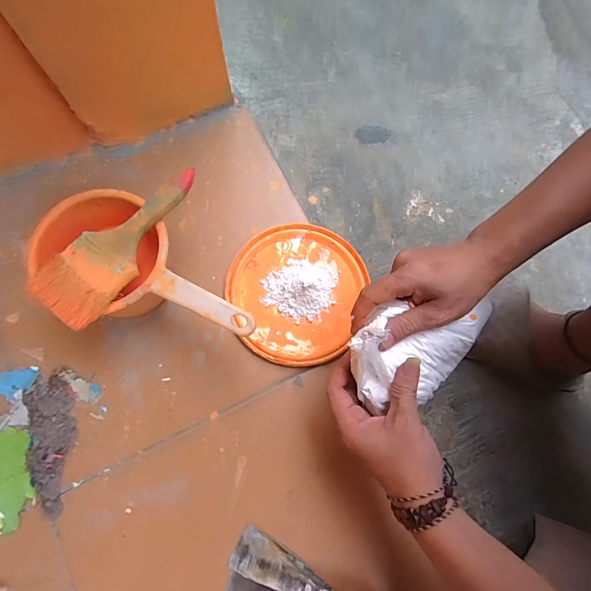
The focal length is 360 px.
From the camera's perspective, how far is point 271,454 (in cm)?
40.4

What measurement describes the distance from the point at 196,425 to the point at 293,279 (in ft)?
0.664

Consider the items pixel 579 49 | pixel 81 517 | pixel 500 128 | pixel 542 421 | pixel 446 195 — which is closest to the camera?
pixel 81 517

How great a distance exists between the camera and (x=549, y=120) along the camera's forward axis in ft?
2.352

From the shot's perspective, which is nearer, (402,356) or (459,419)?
(402,356)

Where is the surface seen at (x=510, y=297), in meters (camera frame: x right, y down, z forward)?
(0.261, 0.002, 0.441)

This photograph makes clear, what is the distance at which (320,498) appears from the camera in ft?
1.280

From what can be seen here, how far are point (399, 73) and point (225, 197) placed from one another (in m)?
0.409

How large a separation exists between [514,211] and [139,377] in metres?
0.421

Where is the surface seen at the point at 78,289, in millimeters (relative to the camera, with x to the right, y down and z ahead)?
(-202, -6, 337)

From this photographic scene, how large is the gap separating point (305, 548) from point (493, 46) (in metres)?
0.946

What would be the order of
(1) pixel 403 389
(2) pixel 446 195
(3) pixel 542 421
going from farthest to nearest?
(2) pixel 446 195, (3) pixel 542 421, (1) pixel 403 389

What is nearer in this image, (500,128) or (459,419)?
(459,419)

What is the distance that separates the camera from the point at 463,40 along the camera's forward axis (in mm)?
718

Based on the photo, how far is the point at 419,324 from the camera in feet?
1.041

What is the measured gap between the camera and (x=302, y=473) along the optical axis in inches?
15.66

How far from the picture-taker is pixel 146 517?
15.28 inches

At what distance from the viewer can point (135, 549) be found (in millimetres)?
379

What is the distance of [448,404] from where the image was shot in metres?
0.439

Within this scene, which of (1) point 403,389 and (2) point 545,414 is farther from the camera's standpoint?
(2) point 545,414

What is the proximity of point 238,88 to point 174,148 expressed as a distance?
134 millimetres

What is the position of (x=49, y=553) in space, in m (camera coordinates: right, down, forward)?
(-0.253, 0.265, 0.373)

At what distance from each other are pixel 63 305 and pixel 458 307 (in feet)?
1.159
